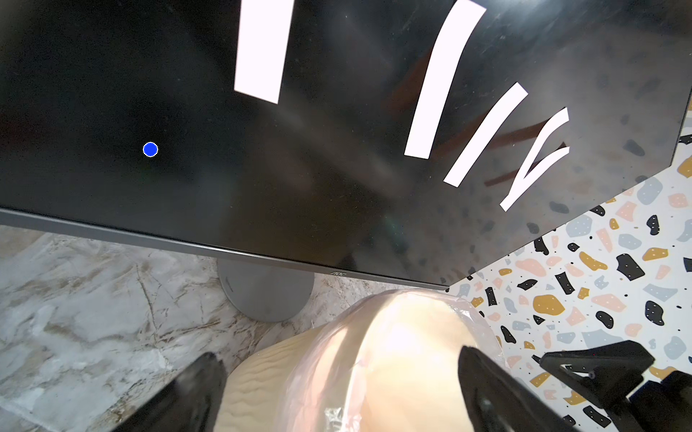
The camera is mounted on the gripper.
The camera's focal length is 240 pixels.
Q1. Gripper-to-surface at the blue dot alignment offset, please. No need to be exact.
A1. 112 mm to the left and 61 mm up.

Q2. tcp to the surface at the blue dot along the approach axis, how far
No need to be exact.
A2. 82 mm.

